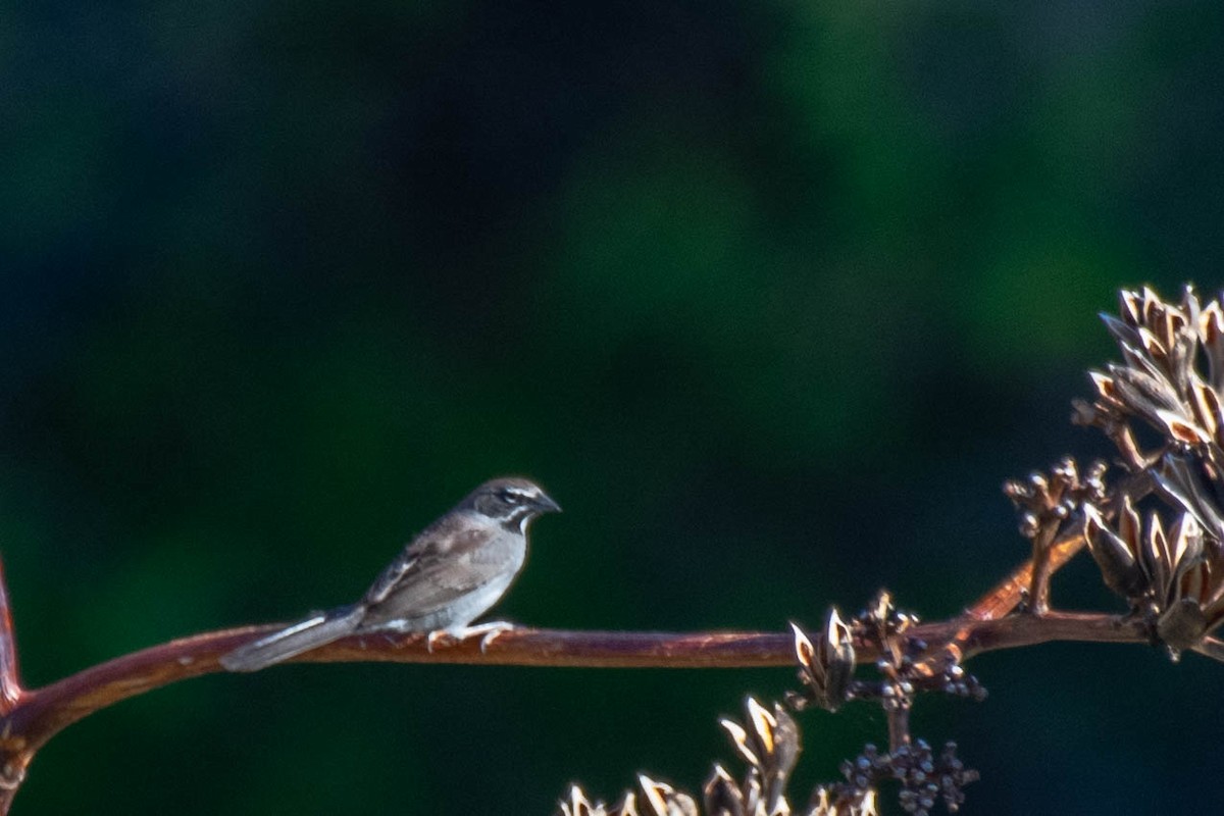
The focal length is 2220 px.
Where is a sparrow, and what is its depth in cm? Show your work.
Position in the image: (428, 578)
Edges: (227, 669), (558, 508)
Apparent span = sqrt((558 - 227)^2 + (669 - 508)^2) = 368 px
True span ≈ 14.1 cm
Depth = focal length * true span / apparent span = 2220 * 14.1 / 368 = 85.1 cm
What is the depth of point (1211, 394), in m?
0.464
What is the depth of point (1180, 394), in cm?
46.3
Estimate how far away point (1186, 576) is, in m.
0.449
